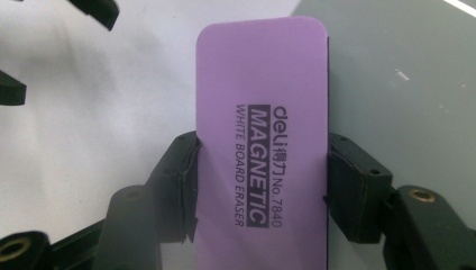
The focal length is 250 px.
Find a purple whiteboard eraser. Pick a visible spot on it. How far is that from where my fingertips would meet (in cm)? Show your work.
Where the fingertips would meet: pixel (256, 149), depth ≈ 11.2 cm
Purple whiteboard eraser: pixel (262, 57), depth ≈ 8.3 cm
Forward = object depth - fingertip depth = 8.3 - 11.2 = -2.9 cm
Right of the fingertips ≈ -0.1 cm
Down from the fingertips ≈ -3.3 cm
Total distance = sqrt(forward^2 + right^2 + down^2) = sqrt((-2.9)^2 + (-0.1)^2 + (-3.3)^2) = 4.4 cm
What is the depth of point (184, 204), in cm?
7.0
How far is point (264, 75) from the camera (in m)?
0.082
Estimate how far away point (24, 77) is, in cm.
20.6
